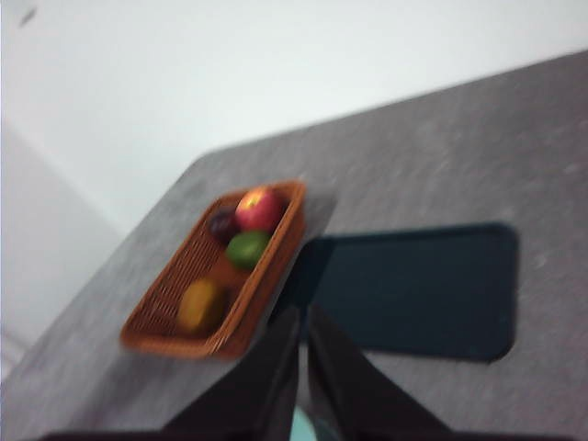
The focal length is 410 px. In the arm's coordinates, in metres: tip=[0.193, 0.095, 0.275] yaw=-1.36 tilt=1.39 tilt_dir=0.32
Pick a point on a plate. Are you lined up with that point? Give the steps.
Plate: pixel (413, 289)
Going straight down, the gripper lands: below the picture
Gap right in the picture ≈ -0.002 m
Gap up in the picture ≈ 0.240 m
Picture right, in the arm's axes = (cos(yaw), sin(yaw)) = (cos(-1.36), sin(-1.36)) = (0.209, -0.978)
Picture up, in the arm's axes = (-sin(yaw), cos(yaw)) = (0.978, 0.209)
Move = gap right × picture right + gap up × picture up = -0.002 × (0.209, -0.978) + 0.240 × (0.978, 0.209) = (0.234, 0.052) m
Goal = tip + move = (0.193, 0.095) + (0.234, 0.052) = (0.427, 0.147) m
Length of the move = √(0.234² + 0.052²) = 0.240 m
Lined up (within 0.02 m)? 0.240 ≥ 0.02, so no
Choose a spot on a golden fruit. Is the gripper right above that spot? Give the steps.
Golden fruit: pixel (203, 306)
Going straight down, the gripper lands: below the picture
Gap right in the picture ≈ -0.246 m
Gap up in the picture ≈ 0.284 m
Picture right, in the arm's axes = (cos(yaw), sin(yaw)) = (cos(-1.36), sin(-1.36)) = (0.209, -0.978)
Picture up, in the arm's axes = (-sin(yaw), cos(yaw)) = (0.978, 0.209)
Move = gap right × picture right + gap up × picture up = -0.246 × (0.209, -0.978) + 0.284 × (0.978, 0.209) = (0.226, 0.300) m
Goal = tip + move = (0.193, 0.095) + (0.226, 0.300) = (0.419, 0.395) m
Length of the move = √(0.226² + 0.300²) = 0.376 m
Lined up (within 0.02 m)? 0.376 ≥ 0.02, so no
